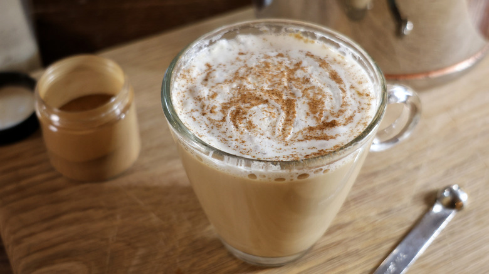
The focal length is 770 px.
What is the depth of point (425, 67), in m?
0.406
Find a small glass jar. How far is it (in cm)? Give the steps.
Location: (88, 117)
Edge pixels: (72, 57), (103, 179)
Span in pixels = √((103 − 72)² + (179 − 57)²) = 126 px
True span ≈ 6.1 cm
Depth = focal length × true span ÷ span in pixels = 770 × 6.1 ÷ 126 = 37.3 cm
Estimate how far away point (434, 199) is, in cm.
36.7
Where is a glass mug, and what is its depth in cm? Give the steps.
Location: (279, 188)
Edge pixels: (219, 237), (368, 57)
Span in pixels = √((368 − 219)² + (237 − 57)²) = 234 px
True span ≈ 9.6 cm
Depth = focal length × true span ÷ span in pixels = 770 × 9.6 ÷ 234 = 31.6 cm
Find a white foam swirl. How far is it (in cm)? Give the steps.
Location: (273, 96)
Edge pixels: (172, 92), (375, 100)
Span in pixels = √((375 − 172)² + (100 − 92)²) = 203 px
True span ≈ 8.4 cm
Depth = focal length × true span ÷ span in pixels = 770 × 8.4 ÷ 203 = 31.9 cm
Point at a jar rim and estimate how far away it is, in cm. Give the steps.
Location: (84, 114)
Edge pixels: (36, 97), (130, 89)
Span in pixels = √((130 − 36)² + (97 − 89)²) = 94 px
True span ≈ 4.5 cm
Depth = focal length × true span ÷ span in pixels = 770 × 4.5 ÷ 94 = 36.9 cm
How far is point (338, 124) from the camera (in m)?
0.307
